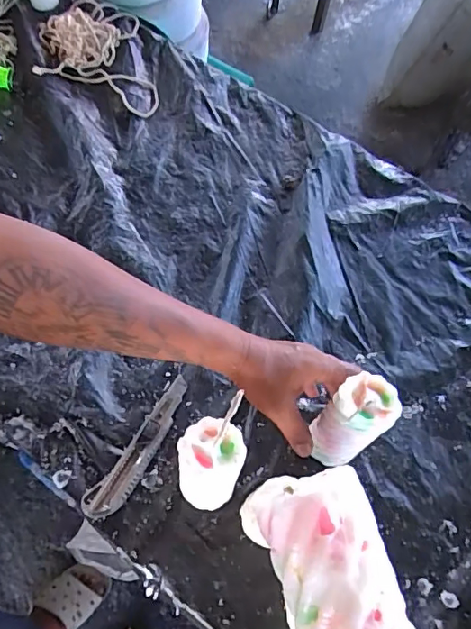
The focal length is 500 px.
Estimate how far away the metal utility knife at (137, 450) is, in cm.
52.0
